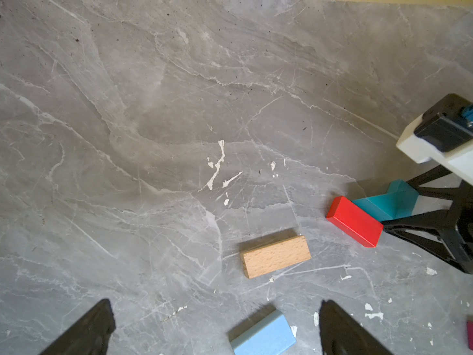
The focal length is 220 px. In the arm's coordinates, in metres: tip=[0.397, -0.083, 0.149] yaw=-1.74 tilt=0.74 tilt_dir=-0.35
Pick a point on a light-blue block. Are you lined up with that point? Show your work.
Light-blue block: pixel (266, 340)
Going straight down, the gripper lands at: (191, 277)
Offset right in the picture ~ 0.074 m
Offset up in the picture ~ -0.054 m
Picture right, in the arm's axes = (cos(yaw), sin(yaw)) = (cos(-1.74), sin(-1.74)) = (-0.168, -0.986)
Picture up, in the arm's axes = (-sin(yaw), cos(yaw)) = (0.986, -0.168)
Move = offset right * picture right + offset up * picture up = 0.074 * (-0.168, -0.986) + (-0.054) * (0.986, -0.168) = (-0.066, -0.064) m
Goal = tip + move = (0.397, -0.083) + (-0.066, -0.064) = (0.331, -0.147) m
Length of the move = sqrt((-0.066)**2 + (-0.064)**2) = 0.092 m
Lined up (within 0.02 m)? 0.092 >= 0.02, so no
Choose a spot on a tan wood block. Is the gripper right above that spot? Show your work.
Tan wood block: pixel (288, 252)
Going straight down, the gripper lands at: (191, 277)
Offset right in the picture ~ 0.103 m
Offset up in the picture ~ 0.024 m
Picture right, in the arm's axes = (cos(yaw), sin(yaw)) = (cos(-1.74), sin(-1.74)) = (-0.168, -0.986)
Picture up, in the arm's axes = (-sin(yaw), cos(yaw)) = (0.986, -0.168)
Move = offset right * picture right + offset up * picture up = 0.103 * (-0.168, -0.986) + 0.024 * (0.986, -0.168) = (0.006, -0.106) m
Goal = tip + move = (0.397, -0.083) + (0.006, -0.106) = (0.403, -0.189) m
Length of the move = sqrt(0.006**2 + (-0.106)**2) = 0.106 m
Lined up (within 0.02 m)? 0.106 >= 0.02, so no
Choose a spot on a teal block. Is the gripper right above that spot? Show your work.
Teal block: pixel (394, 205)
Going straight down, the gripper lands at: (191, 277)
Offset right in the picture ~ 0.231 m
Offset up in the picture ~ 0.073 m
Picture right, in the arm's axes = (cos(yaw), sin(yaw)) = (cos(-1.74), sin(-1.74)) = (-0.168, -0.986)
Picture up, in the arm's axes = (-sin(yaw), cos(yaw)) = (0.986, -0.168)
Move = offset right * picture right + offset up * picture up = 0.231 * (-0.168, -0.986) + 0.073 * (0.986, -0.168) = (0.033, -0.240) m
Goal = tip + move = (0.397, -0.083) + (0.033, -0.240) = (0.430, -0.323) m
Length of the move = sqrt(0.033**2 + (-0.240)**2) = 0.242 m
Lined up (within 0.02 m)? 0.242 >= 0.02, so no
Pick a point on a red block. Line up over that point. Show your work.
Red block: pixel (346, 215)
Going straight down, the gripper lands at: (191, 277)
Offset right in the picture ~ 0.180 m
Offset up in the picture ~ 0.062 m
Picture right, in the arm's axes = (cos(yaw), sin(yaw)) = (cos(-1.74), sin(-1.74)) = (-0.168, -0.986)
Picture up, in the arm's axes = (-sin(yaw), cos(yaw)) = (0.986, -0.168)
Move = offset right * picture right + offset up * picture up = 0.180 * (-0.168, -0.986) + 0.062 * (0.986, -0.168) = (0.031, -0.188) m
Goal = tip + move = (0.397, -0.083) + (0.031, -0.188) = (0.428, -0.271) m
Length of the move = sqrt(0.031**2 + (-0.188)**2) = 0.191 m
Lined up before moving (within 0.02 m)? 0.191 >= 0.02, so no
